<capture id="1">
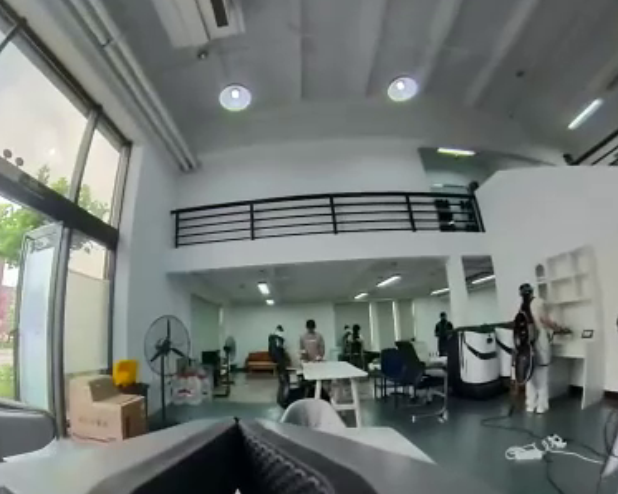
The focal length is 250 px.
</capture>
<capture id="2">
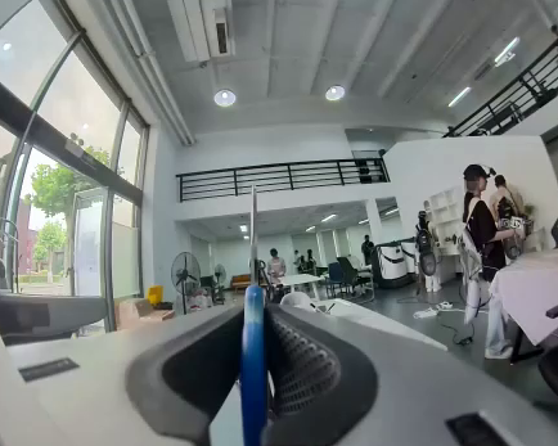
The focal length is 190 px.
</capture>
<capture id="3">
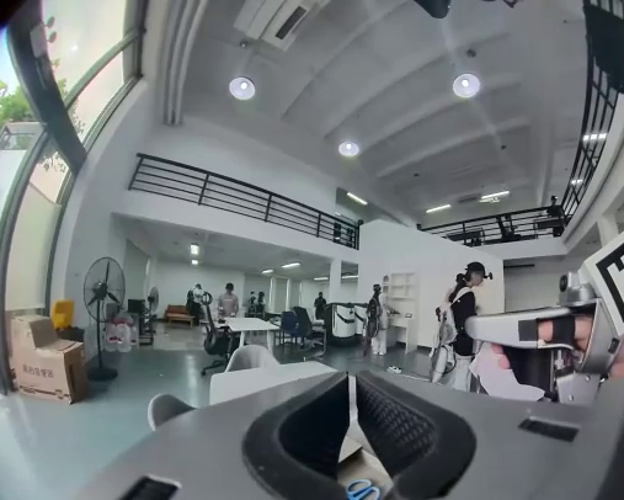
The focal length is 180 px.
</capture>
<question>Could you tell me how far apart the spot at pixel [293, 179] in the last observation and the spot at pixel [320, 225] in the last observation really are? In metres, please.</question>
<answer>1.39 meters</answer>
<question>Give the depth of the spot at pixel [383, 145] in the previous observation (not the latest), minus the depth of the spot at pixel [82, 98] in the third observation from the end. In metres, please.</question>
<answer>4.27 meters</answer>
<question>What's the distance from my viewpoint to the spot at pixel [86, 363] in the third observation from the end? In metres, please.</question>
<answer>1.93 meters</answer>
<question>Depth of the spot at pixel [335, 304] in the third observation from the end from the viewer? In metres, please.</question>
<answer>6.89 meters</answer>
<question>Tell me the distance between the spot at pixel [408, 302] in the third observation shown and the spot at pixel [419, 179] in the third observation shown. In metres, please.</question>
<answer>4.69 meters</answer>
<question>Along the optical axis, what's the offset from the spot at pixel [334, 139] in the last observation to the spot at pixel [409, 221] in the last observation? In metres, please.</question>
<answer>2.04 meters</answer>
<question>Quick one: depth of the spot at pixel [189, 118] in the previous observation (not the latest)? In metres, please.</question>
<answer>4.76 meters</answer>
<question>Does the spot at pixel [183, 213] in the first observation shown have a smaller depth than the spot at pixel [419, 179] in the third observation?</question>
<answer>yes</answer>
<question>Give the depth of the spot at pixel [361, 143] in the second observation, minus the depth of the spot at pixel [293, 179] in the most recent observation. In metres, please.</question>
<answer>1.79 meters</answer>
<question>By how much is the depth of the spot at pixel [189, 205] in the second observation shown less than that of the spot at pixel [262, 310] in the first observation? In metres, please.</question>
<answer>2.40 meters</answer>
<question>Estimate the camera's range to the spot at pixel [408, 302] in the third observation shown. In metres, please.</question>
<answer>3.67 meters</answer>
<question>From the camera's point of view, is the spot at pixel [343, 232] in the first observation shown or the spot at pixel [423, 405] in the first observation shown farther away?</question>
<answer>the spot at pixel [343, 232] in the first observation shown</answer>
